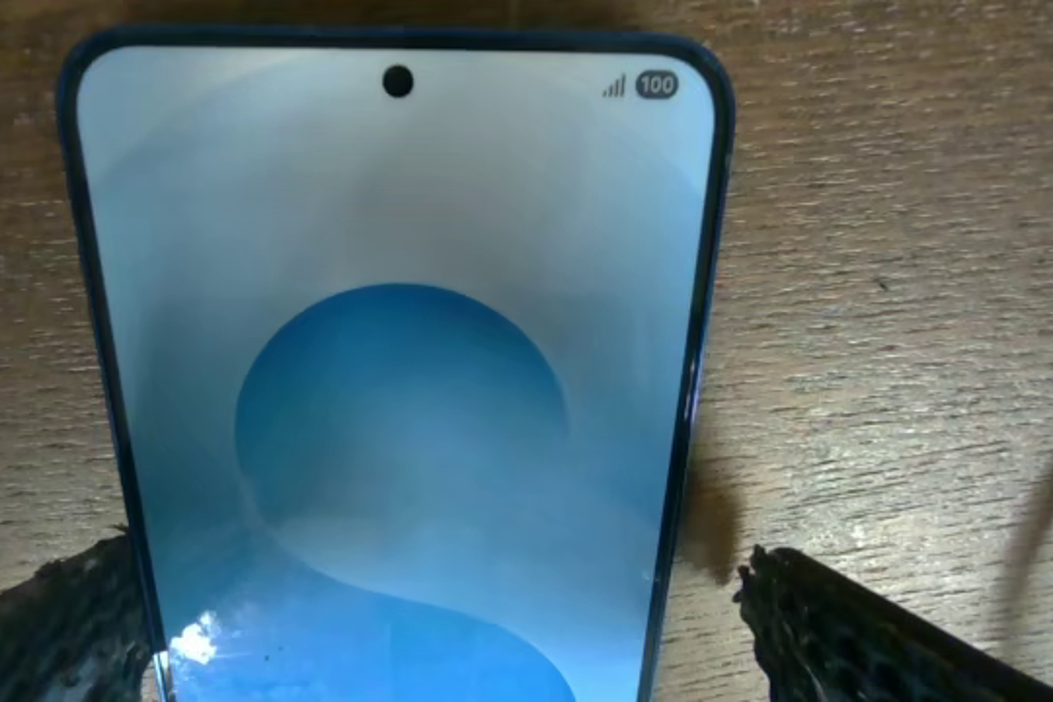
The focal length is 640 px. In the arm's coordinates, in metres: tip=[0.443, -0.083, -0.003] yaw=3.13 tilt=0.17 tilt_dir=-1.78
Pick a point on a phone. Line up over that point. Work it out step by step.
Phone: at (398, 213)
Going straight down, the gripper lands at: (461, 576)
Offset right in the image ≈ -0.008 m
Offset up in the image ≈ 0.054 m
Image right, in the arm's axes = (cos(yaw), sin(yaw)) = (cos(3.13), sin(3.13)) = (-1.000, 0.012)
Image up, in the arm's axes = (-sin(yaw), cos(yaw)) = (-0.012, -1.000)
Move = offset right × image right + offset up × image up = -0.008 × (-1.000, 0.012) + 0.054 × (-0.012, -1.000) = (0.007, -0.054) m
New position = tip + move = (0.443, -0.083) + (0.007, -0.054) = (0.450, -0.137) m
Length of the move = √(0.007² + (-0.054)²) = 0.054 m
Lined up before moving (within 0.02 m)? 0.054 ≥ 0.02, so no
